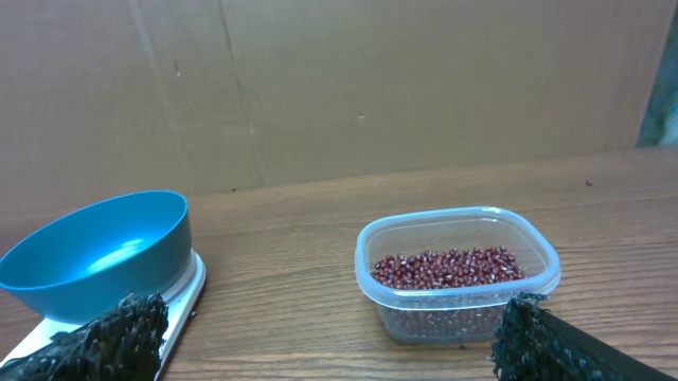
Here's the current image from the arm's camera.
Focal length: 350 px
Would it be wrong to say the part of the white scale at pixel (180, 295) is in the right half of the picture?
yes
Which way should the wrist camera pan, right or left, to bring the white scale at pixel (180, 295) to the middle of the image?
left
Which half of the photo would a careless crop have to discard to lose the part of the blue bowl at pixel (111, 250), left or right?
left
